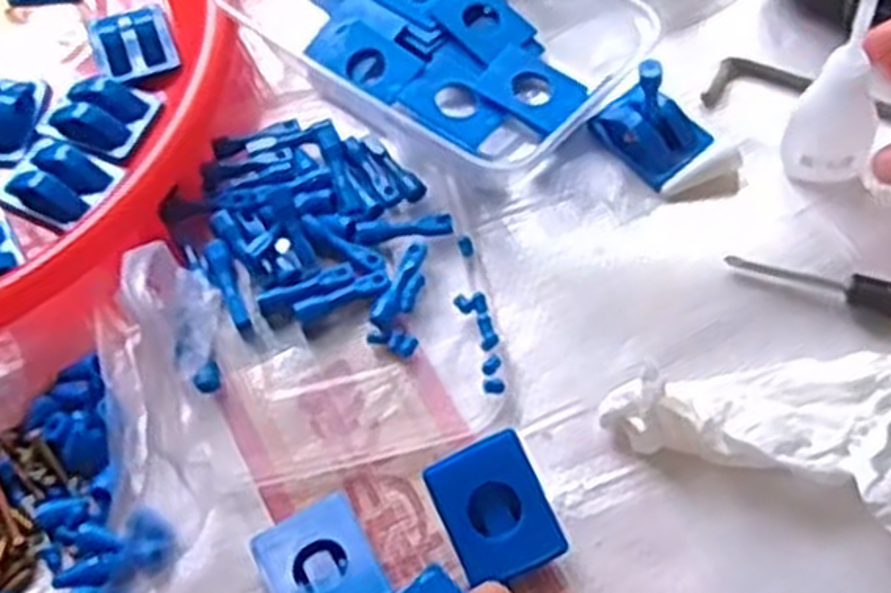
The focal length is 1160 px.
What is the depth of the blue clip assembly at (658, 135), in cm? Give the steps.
Edge pixels: (614, 99), (686, 172)
Real size ≈ 4.1 cm
Apparent size = √((686 − 614)² + (172 − 99)²) = 103 px
Depth = focal length × real size / apparent size = 1160 × 4.1 / 103 = 46.2 cm
